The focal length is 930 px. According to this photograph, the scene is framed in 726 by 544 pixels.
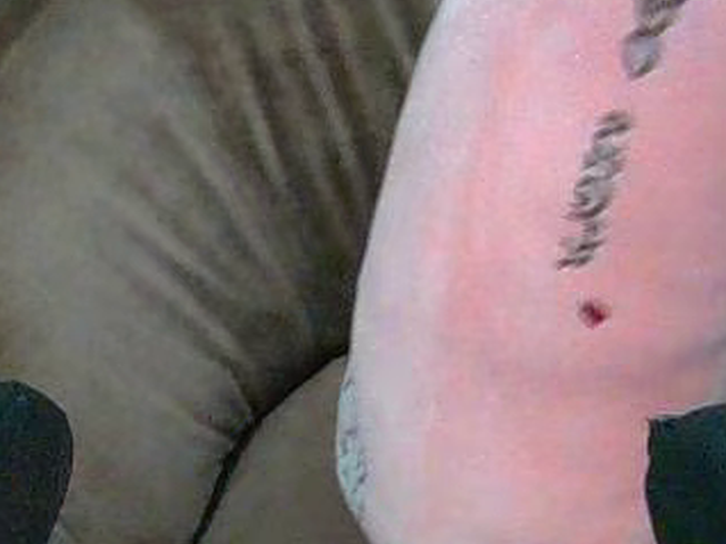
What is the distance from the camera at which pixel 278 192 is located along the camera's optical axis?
70.2 cm

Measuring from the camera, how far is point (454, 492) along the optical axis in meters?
0.453

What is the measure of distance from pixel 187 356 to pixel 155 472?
0.087m

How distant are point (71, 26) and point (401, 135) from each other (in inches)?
11.26

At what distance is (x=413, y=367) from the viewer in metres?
0.467

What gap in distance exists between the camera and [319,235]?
72.2 centimetres

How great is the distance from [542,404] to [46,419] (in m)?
0.331

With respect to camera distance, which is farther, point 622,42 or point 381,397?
point 381,397

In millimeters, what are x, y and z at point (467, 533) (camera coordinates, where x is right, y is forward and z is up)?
(52, 450, -128)

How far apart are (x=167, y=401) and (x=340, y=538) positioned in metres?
0.150

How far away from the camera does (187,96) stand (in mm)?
669

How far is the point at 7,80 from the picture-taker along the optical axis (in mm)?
610

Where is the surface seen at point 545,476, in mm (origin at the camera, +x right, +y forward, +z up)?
(81, 413, -91)

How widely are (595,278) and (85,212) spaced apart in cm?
35.5

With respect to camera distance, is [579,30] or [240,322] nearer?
[579,30]

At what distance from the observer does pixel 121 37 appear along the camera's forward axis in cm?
65.6

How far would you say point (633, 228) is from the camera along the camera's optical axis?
0.367 meters

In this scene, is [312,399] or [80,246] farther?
[312,399]

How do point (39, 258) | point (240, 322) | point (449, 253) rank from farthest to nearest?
point (240, 322)
point (39, 258)
point (449, 253)

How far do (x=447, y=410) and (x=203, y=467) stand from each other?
0.271 meters

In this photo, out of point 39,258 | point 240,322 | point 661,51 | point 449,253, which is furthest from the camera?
point 240,322

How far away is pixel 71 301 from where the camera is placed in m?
0.575

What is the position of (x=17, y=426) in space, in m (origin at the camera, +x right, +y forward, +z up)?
(-0.032, 0.083, -0.014)
